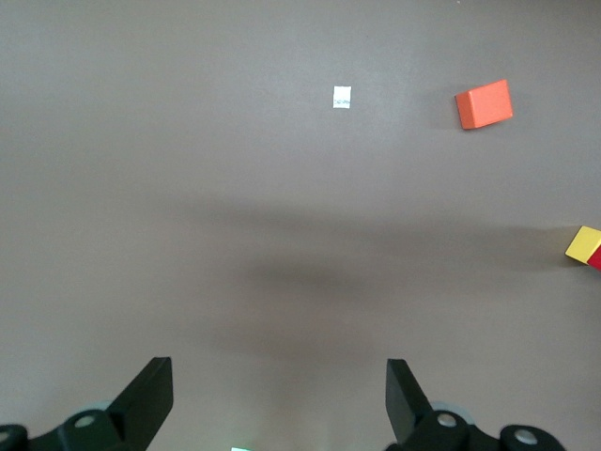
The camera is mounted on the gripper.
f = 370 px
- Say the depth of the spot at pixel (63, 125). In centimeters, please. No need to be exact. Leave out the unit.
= 55
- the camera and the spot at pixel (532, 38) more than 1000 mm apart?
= No
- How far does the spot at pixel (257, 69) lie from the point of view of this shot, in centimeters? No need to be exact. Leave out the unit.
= 52
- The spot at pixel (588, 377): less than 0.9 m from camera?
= Yes
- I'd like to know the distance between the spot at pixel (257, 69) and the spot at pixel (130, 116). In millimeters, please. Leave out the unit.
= 205
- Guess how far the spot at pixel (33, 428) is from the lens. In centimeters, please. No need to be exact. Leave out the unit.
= 69
